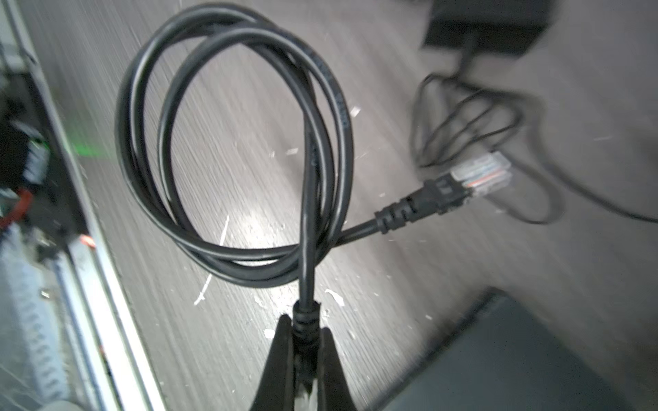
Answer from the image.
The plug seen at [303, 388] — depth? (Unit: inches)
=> Roughly 2.5 inches.
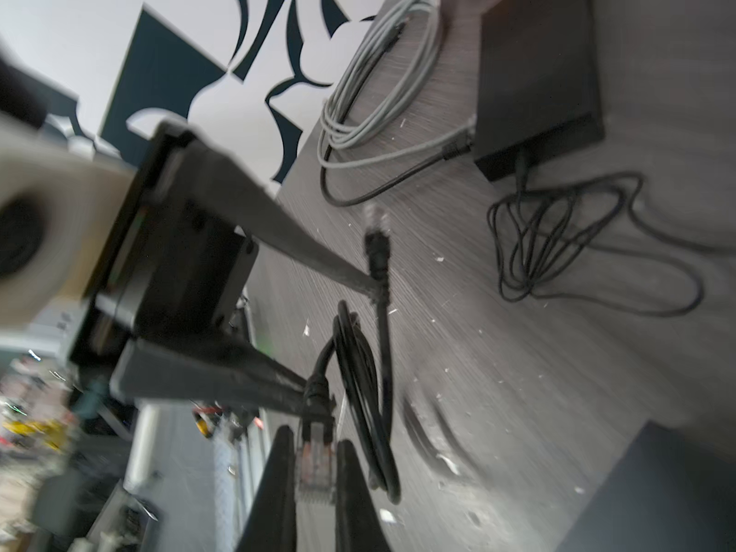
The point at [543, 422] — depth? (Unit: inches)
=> Roughly 6.9 inches.
